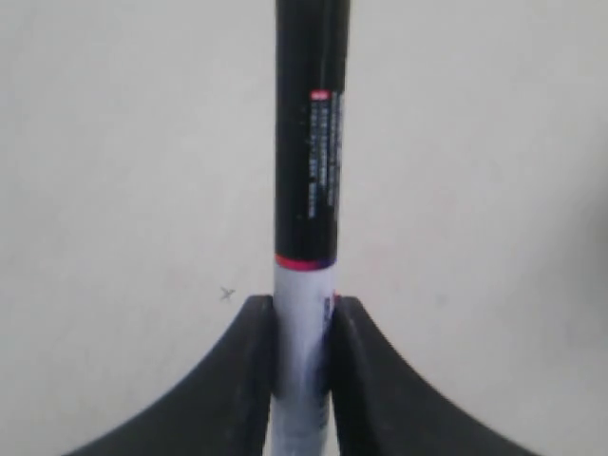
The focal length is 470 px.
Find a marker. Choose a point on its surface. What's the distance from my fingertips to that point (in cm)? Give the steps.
Where the fingertips would meet: pixel (308, 331), depth ≈ 12.0 cm
Marker: pixel (308, 142), depth ≈ 8.7 cm
Ahead = object depth − fingertip depth = 8.7 − 12.0 = -3.3 cm
Right of the fingertips ≈ -0.1 cm
Down from the fingertips ≈ -4.4 cm
Straight-line distance = √(ahead² + right² + down²) = √((-3.3)² + (-0.1)² + (-4.4)²) = 5.5 cm
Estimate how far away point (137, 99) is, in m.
0.243
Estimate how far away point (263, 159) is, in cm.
22.7
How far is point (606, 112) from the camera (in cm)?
18.9
